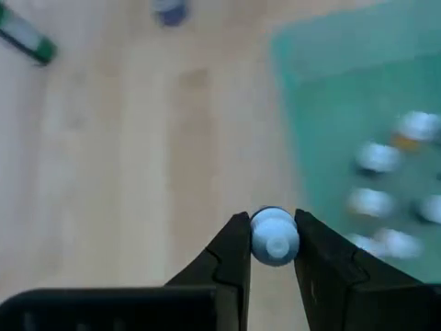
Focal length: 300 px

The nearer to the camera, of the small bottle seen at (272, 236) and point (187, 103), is the small bottle seen at (272, 236).
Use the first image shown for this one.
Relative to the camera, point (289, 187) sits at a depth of 245 millimeters.
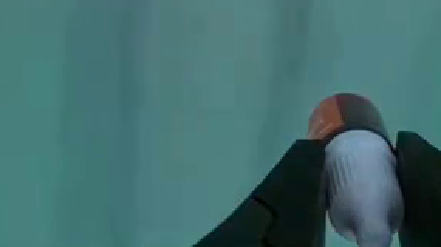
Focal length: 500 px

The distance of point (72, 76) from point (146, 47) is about 23 millimeters.
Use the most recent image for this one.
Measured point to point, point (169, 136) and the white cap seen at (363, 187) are 86 millimeters apart.
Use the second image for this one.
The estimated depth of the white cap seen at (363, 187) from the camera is 87 millimeters.
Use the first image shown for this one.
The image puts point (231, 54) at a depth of 291 millimeters.
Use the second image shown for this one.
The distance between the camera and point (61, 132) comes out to 161 millimeters.
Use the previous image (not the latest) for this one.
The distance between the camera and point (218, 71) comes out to 289 millimeters.
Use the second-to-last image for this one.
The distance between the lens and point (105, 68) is 326 millimeters.
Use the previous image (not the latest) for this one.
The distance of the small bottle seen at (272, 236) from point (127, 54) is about 297 millimeters.
